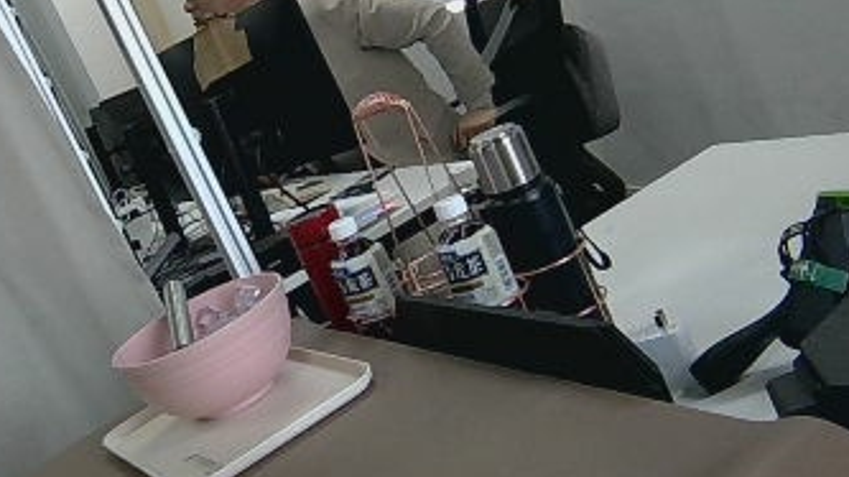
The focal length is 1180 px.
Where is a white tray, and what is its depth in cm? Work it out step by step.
Location: (184, 452)
Edges: (136, 468), (368, 370)
Span in pixels = √((368 - 136)² + (468 - 370)²) = 252 px
Real span ≈ 25.6 cm
Distance = focal length · real span / span in pixels = 1180 · 25.6 / 252 = 119.9 cm
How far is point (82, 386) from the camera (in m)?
1.96
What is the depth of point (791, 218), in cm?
126.7
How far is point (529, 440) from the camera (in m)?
0.85
